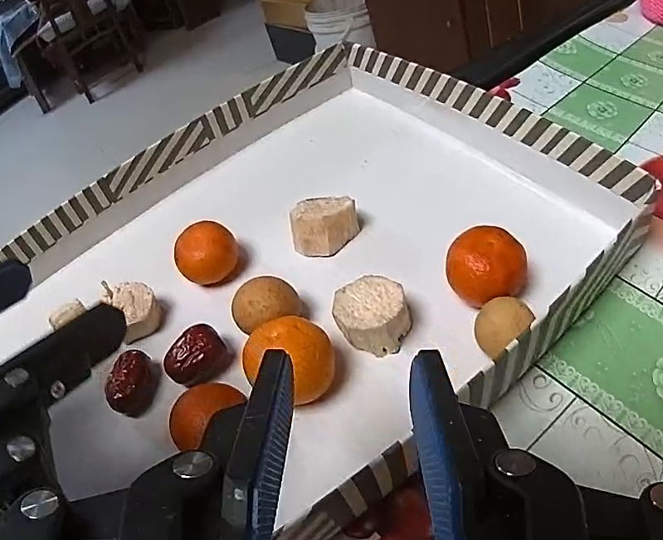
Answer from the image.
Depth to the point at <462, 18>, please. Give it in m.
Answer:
1.33
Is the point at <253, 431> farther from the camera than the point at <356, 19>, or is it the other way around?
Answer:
point at <356, 19>
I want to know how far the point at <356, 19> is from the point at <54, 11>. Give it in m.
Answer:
2.01
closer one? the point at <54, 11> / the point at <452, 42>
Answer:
point at <452, 42>
